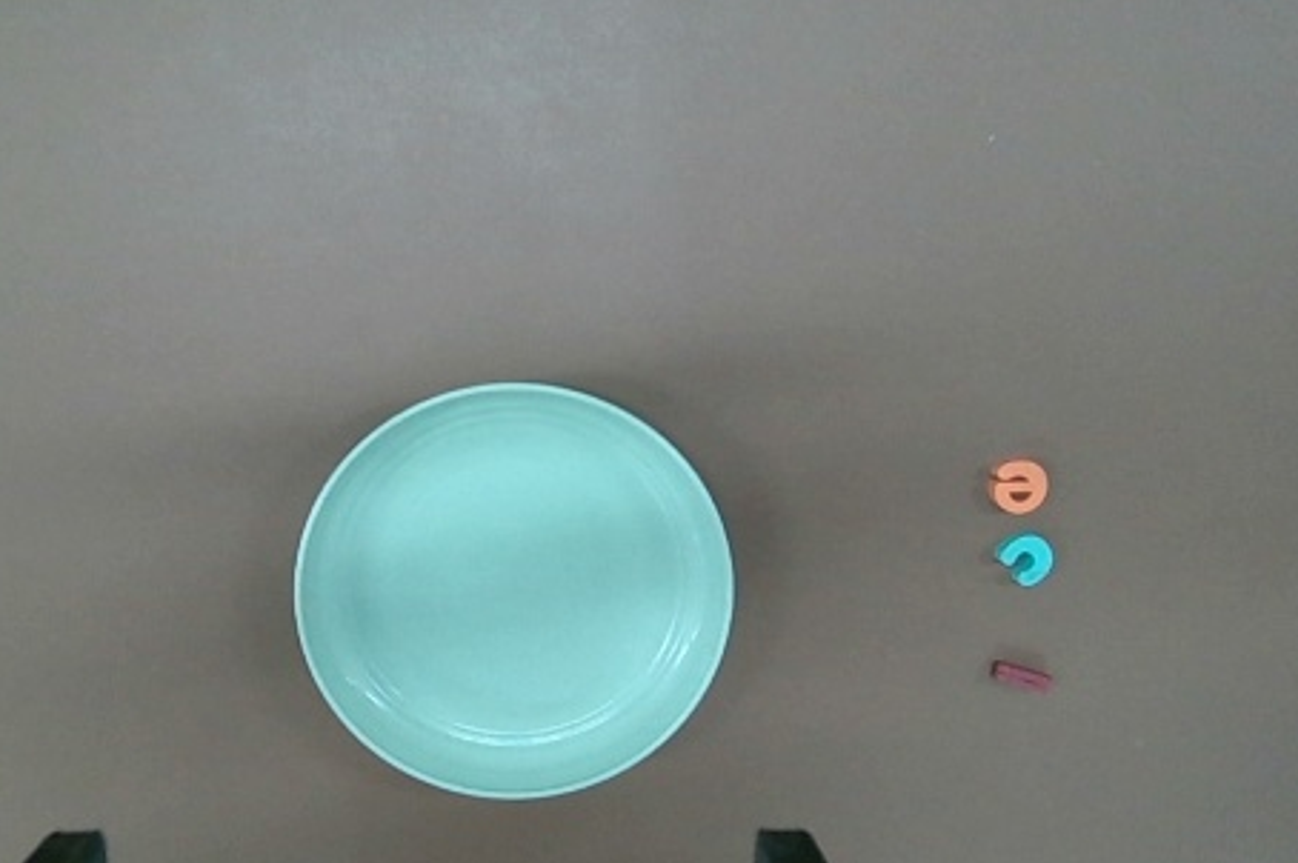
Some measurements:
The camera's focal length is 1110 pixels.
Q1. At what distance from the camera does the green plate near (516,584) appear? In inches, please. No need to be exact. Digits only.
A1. 20

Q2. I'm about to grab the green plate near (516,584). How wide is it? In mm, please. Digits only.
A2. 198

